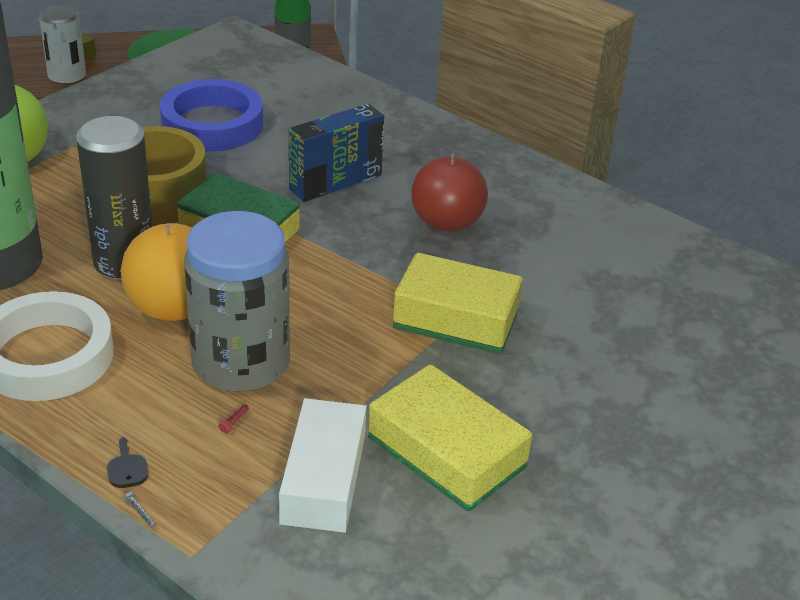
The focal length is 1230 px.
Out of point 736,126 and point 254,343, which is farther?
point 736,126

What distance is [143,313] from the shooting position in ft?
3.325

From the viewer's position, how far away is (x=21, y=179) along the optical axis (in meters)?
0.994

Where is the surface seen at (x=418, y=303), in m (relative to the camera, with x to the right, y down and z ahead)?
(0.015, 0.003, 0.989)

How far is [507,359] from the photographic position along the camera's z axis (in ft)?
3.252

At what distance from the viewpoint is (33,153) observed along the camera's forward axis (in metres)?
1.155

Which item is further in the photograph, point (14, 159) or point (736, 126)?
point (736, 126)

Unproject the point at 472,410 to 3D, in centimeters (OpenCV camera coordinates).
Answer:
(5.3, 8.0, 89.2)

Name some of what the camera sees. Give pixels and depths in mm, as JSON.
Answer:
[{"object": "sponge", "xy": [449, 436], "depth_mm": 870}, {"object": "jar", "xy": [238, 300], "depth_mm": 883}]

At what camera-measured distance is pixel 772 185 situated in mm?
2459

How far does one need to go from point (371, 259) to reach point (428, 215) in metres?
0.065

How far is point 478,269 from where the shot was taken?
3.344 feet

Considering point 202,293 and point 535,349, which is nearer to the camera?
point 202,293

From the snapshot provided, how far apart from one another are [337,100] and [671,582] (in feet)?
2.210

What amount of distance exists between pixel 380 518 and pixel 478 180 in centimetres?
36.4

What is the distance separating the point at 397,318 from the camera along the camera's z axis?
3.297 feet

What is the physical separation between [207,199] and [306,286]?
12.7 centimetres

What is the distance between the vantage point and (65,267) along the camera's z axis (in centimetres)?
105.6
